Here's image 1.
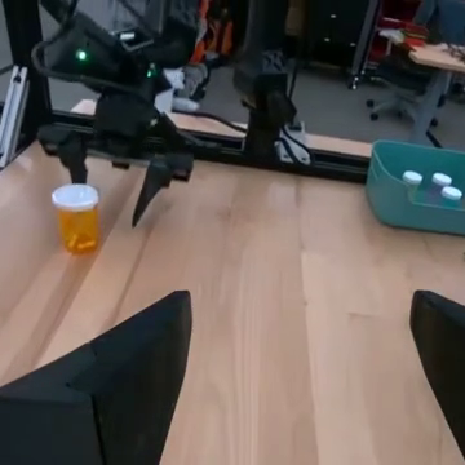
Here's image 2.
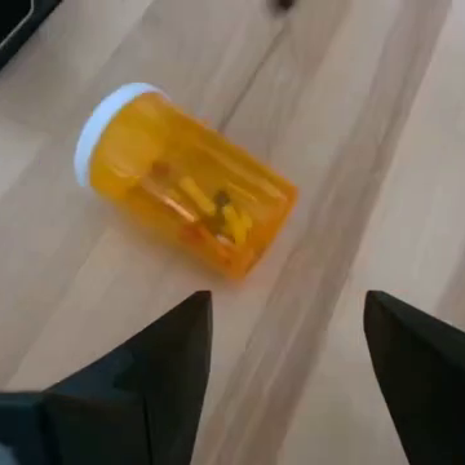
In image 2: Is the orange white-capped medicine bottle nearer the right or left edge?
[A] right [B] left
B
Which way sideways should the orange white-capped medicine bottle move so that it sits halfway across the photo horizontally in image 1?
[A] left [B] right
B
